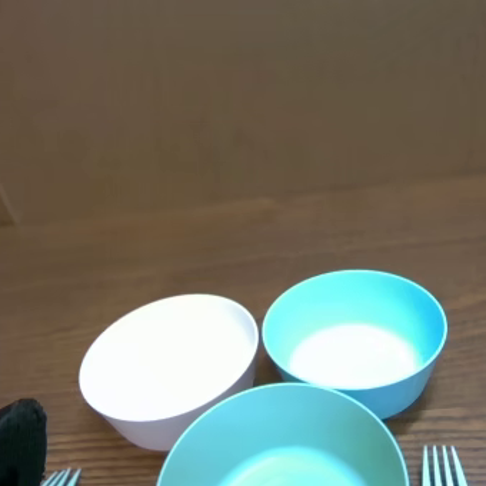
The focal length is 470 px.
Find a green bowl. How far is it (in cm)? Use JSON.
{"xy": [290, 450], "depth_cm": 27.3}
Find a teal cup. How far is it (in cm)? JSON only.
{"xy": [356, 322], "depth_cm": 36.9}
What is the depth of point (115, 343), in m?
0.346
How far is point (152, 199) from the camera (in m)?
0.623
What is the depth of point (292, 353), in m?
0.350
